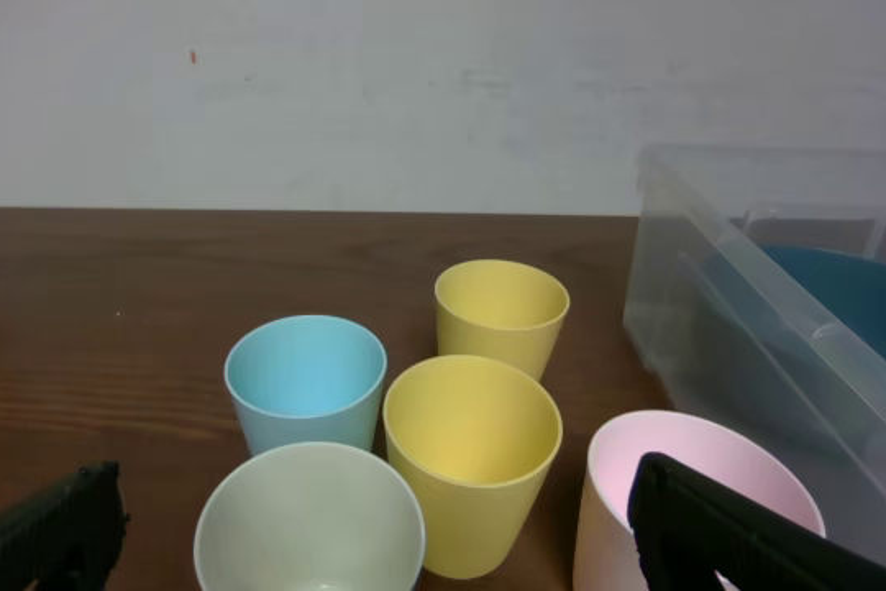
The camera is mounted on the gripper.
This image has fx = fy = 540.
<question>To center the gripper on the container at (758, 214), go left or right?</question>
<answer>Should be right.</answer>
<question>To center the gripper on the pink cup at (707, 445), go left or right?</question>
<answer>Should be right.</answer>
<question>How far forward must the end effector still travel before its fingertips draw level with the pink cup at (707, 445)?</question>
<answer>10 cm ahead.</answer>
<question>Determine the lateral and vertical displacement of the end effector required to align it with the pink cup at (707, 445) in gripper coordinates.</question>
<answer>Move the gripper 14 cm right and 8 cm down.</answer>
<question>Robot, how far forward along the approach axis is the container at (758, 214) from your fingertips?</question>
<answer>Around 30 cm to go.</answer>
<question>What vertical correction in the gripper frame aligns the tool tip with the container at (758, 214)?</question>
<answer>It's 4 cm down.</answer>
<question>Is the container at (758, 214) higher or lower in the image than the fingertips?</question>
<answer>The container at (758, 214) is higher in the image.</answer>
